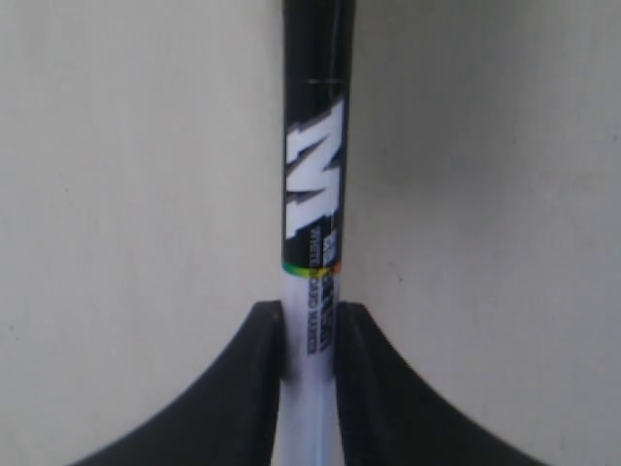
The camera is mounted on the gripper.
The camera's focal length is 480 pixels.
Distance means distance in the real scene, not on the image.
Based on this photo, what's the distance between point (457, 337) and point (292, 126)? Tell me briefly. Answer: Around 10.8 cm.
please estimate depth for point (457, 337)
Tell me briefly. Answer: Estimated at 16.5 cm.
Which is farther out, point (481, 280) or point (501, 101)? Tell me briefly. Answer: It would be point (481, 280).
how about point (292, 126), is it farther than 5.8 cm from the camera
Write 1 for yes and 0 for no. Answer: 1
In three-dimensional space, how far apart are point (481, 280) and point (369, 136)? Tell me briefly. Answer: Just about 6.0 cm.
